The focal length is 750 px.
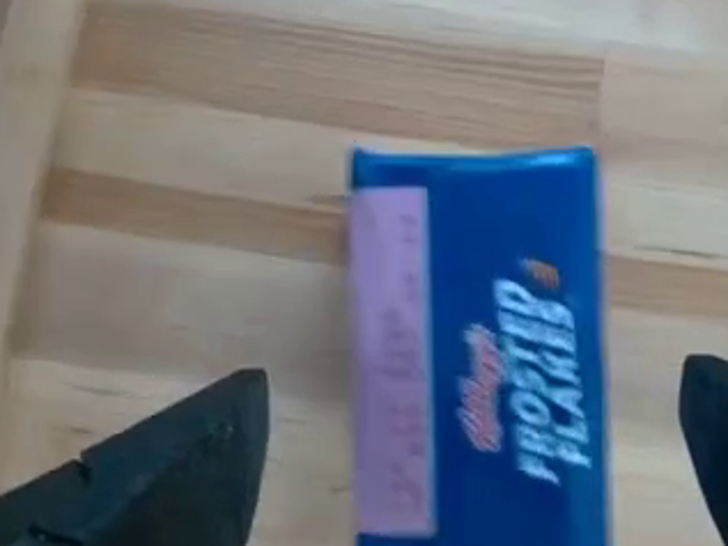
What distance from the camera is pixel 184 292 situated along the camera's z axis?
9.49 inches

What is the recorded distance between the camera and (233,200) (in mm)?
243

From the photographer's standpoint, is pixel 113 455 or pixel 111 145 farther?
pixel 111 145

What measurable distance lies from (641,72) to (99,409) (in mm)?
207

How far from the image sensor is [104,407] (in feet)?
0.788

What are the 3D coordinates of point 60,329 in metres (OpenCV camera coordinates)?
(-0.096, 0.018, 0.241)

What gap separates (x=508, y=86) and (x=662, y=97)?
0.169 ft

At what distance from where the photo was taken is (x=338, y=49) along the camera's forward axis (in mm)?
244

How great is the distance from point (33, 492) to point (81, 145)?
0.648 ft

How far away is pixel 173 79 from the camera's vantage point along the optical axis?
24.5cm

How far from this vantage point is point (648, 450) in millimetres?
235

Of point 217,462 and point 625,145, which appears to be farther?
point 625,145

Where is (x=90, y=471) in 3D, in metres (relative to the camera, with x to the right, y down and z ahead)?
(-0.025, 0.018, 0.071)

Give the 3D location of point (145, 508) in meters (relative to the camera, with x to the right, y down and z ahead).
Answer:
(-0.020, 0.022, 0.071)

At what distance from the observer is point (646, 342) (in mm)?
238

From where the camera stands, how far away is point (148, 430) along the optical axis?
0.262 ft

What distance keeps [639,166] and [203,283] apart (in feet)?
0.483

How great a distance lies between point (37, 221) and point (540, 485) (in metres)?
0.176

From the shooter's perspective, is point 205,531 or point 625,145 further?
point 625,145

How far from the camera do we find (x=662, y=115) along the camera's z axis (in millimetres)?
241

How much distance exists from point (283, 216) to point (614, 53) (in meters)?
0.122
